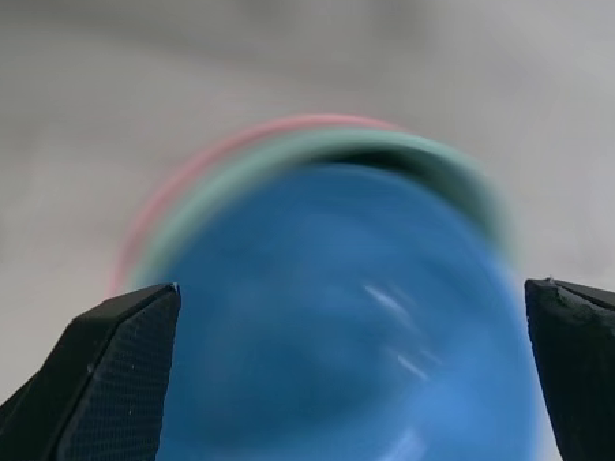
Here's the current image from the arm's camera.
1. The spot at pixel 400,390 is how far from the camera, in inches?
7.5
2. What's the depth of the spot at pixel 612,383 in this frame, in inches?
2.8
3. how far away is the spot at pixel 79,385 from the camera in this shot
Report lengths in inches.
2.5
4. Could you figure out which of the spot at pixel 53,416 and the spot at pixel 567,423 is farther away?
spot at pixel 567,423
5. What's the camera depth reading for the spot at pixel 567,287, in inches?
3.6
6. Where along the depth axis is the spot at pixel 82,439, counting from the camera, in inches?
2.4
